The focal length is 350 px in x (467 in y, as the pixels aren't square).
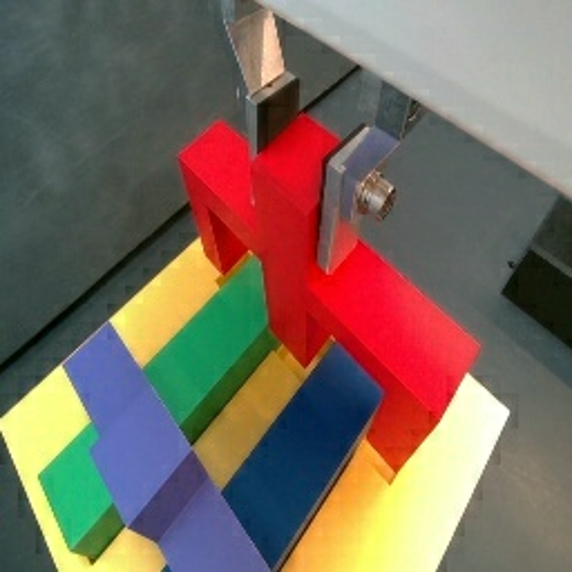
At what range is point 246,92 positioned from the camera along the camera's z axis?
0.128 metres

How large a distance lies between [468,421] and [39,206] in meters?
0.355

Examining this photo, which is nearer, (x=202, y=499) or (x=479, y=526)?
(x=202, y=499)

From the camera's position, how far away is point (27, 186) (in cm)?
29.5

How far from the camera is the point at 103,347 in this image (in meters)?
0.193

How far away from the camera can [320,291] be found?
0.150m

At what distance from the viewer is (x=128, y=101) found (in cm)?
33.3

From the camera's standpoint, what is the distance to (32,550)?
236mm

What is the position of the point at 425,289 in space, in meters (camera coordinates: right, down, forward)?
(0.136, 0.001, 0.324)

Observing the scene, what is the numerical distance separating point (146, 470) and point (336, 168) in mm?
109

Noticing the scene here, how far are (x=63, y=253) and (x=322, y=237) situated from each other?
0.275 m

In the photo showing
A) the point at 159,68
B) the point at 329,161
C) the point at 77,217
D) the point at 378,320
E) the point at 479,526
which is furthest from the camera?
the point at 159,68

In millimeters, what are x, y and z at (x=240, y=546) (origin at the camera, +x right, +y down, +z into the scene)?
(-17, 84, 152)

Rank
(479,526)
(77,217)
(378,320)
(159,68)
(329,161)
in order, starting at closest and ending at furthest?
(329,161)
(378,320)
(479,526)
(77,217)
(159,68)

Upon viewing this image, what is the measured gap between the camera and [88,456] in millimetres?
182

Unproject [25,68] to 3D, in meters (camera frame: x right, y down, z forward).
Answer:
(-0.213, -0.139, 0.291)

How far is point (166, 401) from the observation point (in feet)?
0.642

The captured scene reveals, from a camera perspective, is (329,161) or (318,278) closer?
(329,161)

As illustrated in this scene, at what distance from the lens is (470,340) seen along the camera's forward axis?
0.138 metres

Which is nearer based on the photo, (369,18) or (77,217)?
(369,18)

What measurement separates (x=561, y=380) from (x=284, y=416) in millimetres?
245

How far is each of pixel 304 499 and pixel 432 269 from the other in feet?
0.754

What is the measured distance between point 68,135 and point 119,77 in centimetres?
6.3
